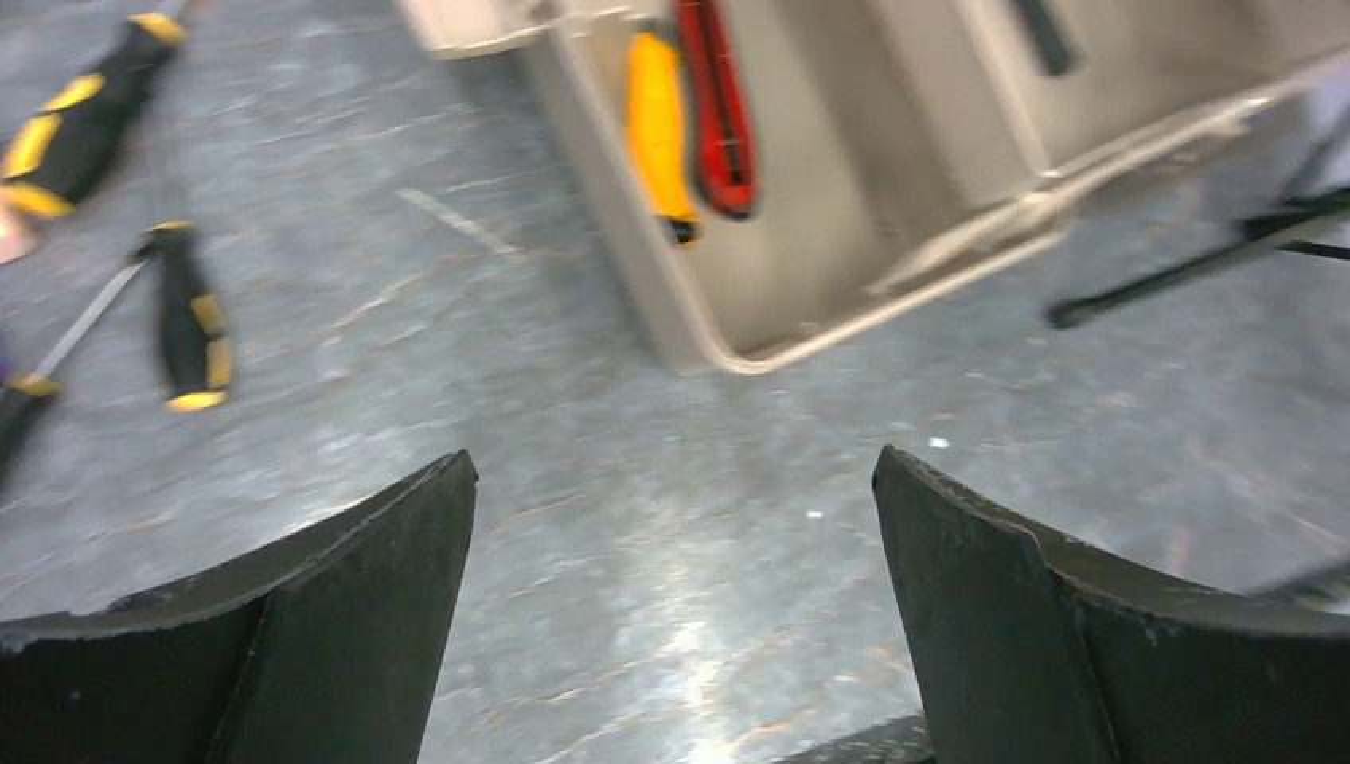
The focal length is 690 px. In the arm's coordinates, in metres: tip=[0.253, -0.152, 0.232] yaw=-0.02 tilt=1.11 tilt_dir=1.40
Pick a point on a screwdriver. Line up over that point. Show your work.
Screwdriver: pixel (62, 152)
Spot straight below the gripper: (555, 505)
Error right in the image ≈ -0.217 m
Error up in the image ≈ 0.147 m
Image right, in the arm's axes = (cos(yaw), sin(yaw)) = (cos(-0.02), sin(-0.02)) = (1.000, -0.020)
Image up, in the arm's axes = (-sin(yaw), cos(yaw)) = (0.020, 1.000)
Move = error right × image right + error up × image up = -0.217 × (1.000, -0.020) + 0.147 × (0.020, 1.000) = (-0.214, 0.151) m
New position = tip + move = (0.253, -0.152) + (-0.214, 0.151) = (0.039, -0.001) m
Length of the move = √((-0.214)² + 0.151²) = 0.262 m
Lined up before the move (within 0.02 m)? 0.262 ≥ 0.02, so no
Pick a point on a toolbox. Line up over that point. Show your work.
Toolbox: pixel (981, 187)
Spot straight below the gripper: (555, 505)
Error right in the image ≈ 0.164 m
Error up in the image ≈ 0.133 m
Image right, in the arm's axes = (cos(yaw), sin(yaw)) = (cos(-0.02), sin(-0.02)) = (1.000, -0.020)
Image up, in the arm's axes = (-sin(yaw), cos(yaw)) = (0.020, 1.000)
Move = error right × image right + error up × image up = 0.164 × (1.000, -0.020) + 0.133 × (0.020, 1.000) = (0.167, 0.130) m
New position = tip + move = (0.253, -0.152) + (0.167, 0.130) = (0.420, -0.022) m
Length of the move = √(0.167² + 0.130²) = 0.212 m
Lined up before the move (within 0.02 m)? 0.212 ≥ 0.02, so no
